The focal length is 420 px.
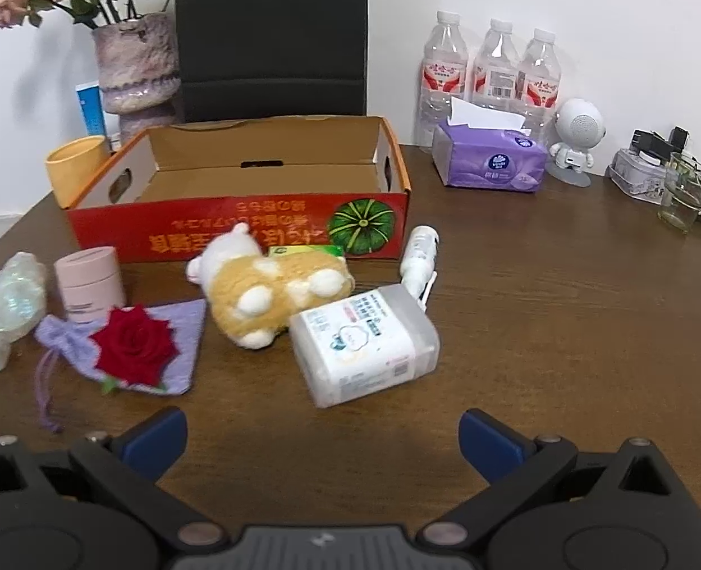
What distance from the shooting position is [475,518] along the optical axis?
0.06m

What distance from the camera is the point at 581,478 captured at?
2.99 inches

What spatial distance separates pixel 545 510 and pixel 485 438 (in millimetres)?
56

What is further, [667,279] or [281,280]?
[667,279]

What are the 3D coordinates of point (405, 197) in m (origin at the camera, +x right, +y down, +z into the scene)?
(0.048, -0.075, 0.352)

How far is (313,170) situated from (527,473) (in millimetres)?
522

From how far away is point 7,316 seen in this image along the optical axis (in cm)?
25.7

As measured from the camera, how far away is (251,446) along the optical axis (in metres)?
0.24

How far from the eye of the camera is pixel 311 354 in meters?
0.26

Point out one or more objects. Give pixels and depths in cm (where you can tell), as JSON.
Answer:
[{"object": "brown table", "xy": [548, 300], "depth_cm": 36.2}, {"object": "plush toy", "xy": [267, 286], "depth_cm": 28.1}, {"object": "small white spray bottle", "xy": [419, 249], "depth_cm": 36.4}, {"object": "red cardboard box", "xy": [287, 220], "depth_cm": 36.3}, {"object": "clear cotton-swab box", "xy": [363, 345]}]

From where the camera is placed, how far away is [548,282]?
1.251 ft

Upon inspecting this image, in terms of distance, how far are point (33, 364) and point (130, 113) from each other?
1.430 feet

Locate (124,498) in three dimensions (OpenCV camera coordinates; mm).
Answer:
(-39, 37, 57)

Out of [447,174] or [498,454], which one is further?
[447,174]

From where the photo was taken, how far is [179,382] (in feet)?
0.88

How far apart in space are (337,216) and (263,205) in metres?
0.07

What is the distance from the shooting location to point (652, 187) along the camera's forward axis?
1.837 feet

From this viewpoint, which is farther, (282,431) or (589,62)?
(589,62)
